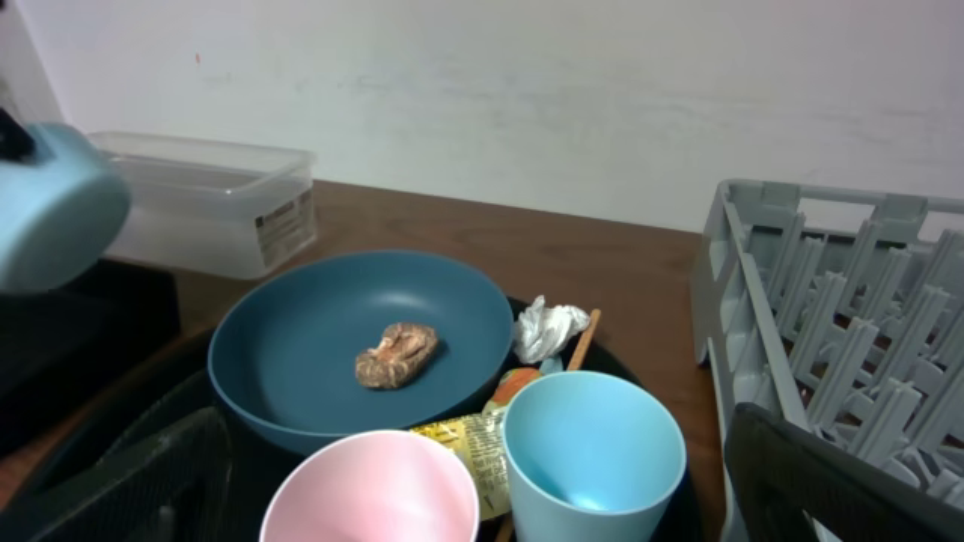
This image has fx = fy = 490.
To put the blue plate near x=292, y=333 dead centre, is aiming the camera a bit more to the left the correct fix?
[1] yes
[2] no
[1] yes
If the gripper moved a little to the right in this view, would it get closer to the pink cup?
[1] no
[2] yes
[1] no
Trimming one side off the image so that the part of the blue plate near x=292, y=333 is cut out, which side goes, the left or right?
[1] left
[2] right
[1] left
